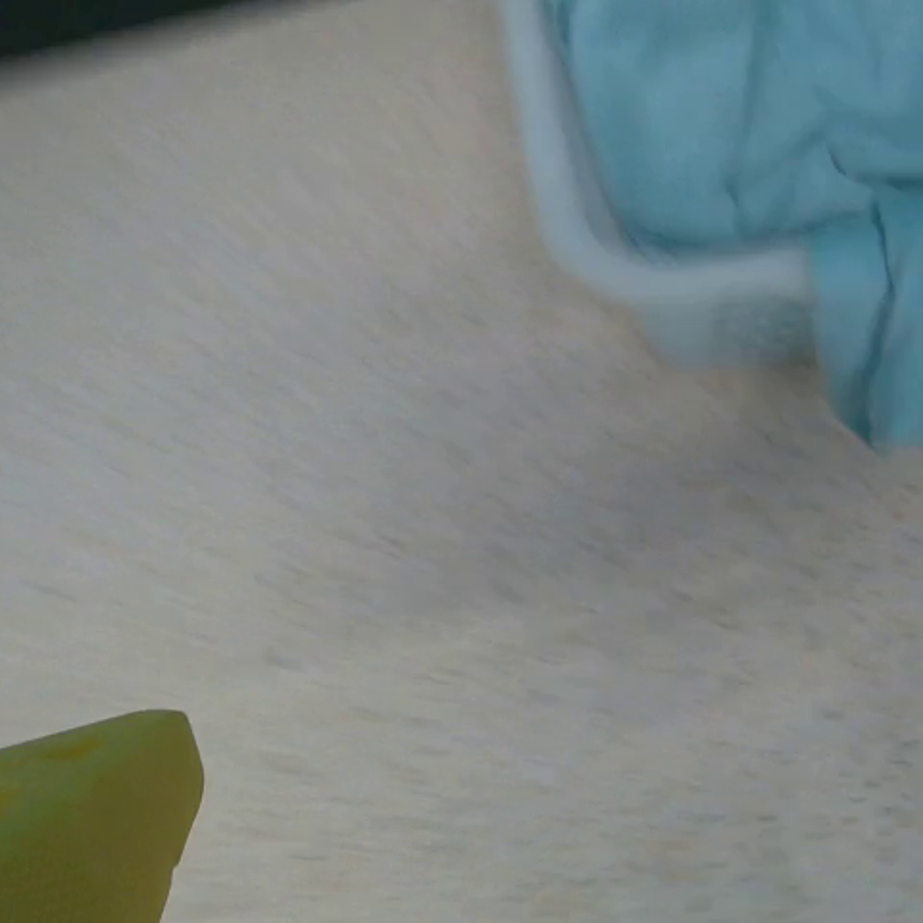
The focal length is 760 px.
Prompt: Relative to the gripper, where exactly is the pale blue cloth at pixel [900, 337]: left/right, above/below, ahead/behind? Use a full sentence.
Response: The arm brings its fingertips to the pale blue cloth at pixel [900, 337] by translating the gripper 0.087m to the right, 0.017m up and 0.122m forward.

